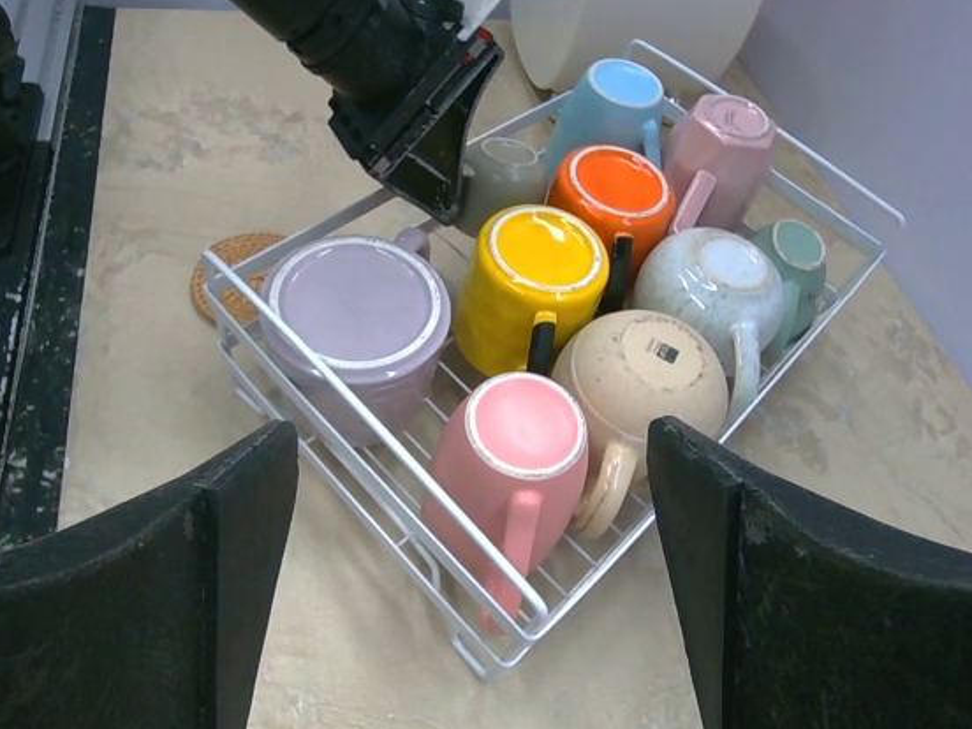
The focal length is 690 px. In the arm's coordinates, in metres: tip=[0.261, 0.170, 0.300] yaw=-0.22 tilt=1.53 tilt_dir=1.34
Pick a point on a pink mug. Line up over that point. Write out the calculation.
Pink mug: pixel (721, 147)
Where the gripper would land: (394, 694)
Offset right in the picture ≈ 0.195 m
Offset up in the picture ≈ 0.320 m
Picture right, in the arm's axes = (cos(yaw), sin(yaw)) = (cos(-0.22), sin(-0.22)) = (0.976, -0.218)
Picture up, in the arm's axes = (-sin(yaw), cos(yaw)) = (0.218, 0.976)
Move = offset right · picture right + offset up · picture up = 0.195 · (0.976, -0.218) + 0.320 · (0.218, 0.976) = (0.260, 0.270) m
New position = tip + move = (0.261, 0.170) + (0.260, 0.270) = (0.521, 0.440) m
Length of the move = √(0.260² + 0.270²) = 0.375 m
Lined up before moving (within 0.02 m)? 0.375 ≥ 0.02, so no
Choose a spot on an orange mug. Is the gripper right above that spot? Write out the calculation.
Orange mug: pixel (608, 185)
Where the gripper would land: (394, 694)
Offset right in the picture ≈ 0.116 m
Offset up in the picture ≈ 0.288 m
Picture right, in the arm's axes = (cos(yaw), sin(yaw)) = (cos(-0.22), sin(-0.22)) = (0.976, -0.218)
Picture up, in the arm's axes = (-sin(yaw), cos(yaw)) = (0.218, 0.976)
Move = offset right · picture right + offset up · picture up = 0.116 · (0.976, -0.218) + 0.288 · (0.218, 0.976) = (0.176, 0.256) m
New position = tip + move = (0.261, 0.170) + (0.176, 0.256) = (0.437, 0.426) m
Length of the move = √(0.176² + 0.256²) = 0.311 m
Lined up (within 0.02 m)? 0.311 ≥ 0.02, so no
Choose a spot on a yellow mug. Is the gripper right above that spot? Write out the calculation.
Yellow mug: pixel (537, 279)
Where the gripper would land: (394, 694)
Offset right in the picture ≈ 0.063 m
Offset up in the picture ≈ 0.199 m
Picture right, in the arm's axes = (cos(yaw), sin(yaw)) = (cos(-0.22), sin(-0.22)) = (0.976, -0.218)
Picture up, in the arm's axes = (-sin(yaw), cos(yaw)) = (0.218, 0.976)
Move = offset right · picture right + offset up · picture up = 0.063 · (0.976, -0.218) + 0.199 · (0.218, 0.976) = (0.105, 0.180) m
New position = tip + move = (0.261, 0.170) + (0.105, 0.180) = (0.366, 0.350) m
Length of the move = √(0.105² + 0.180²) = 0.208 m
Lined up (within 0.02 m)? 0.208 ≥ 0.02, so no
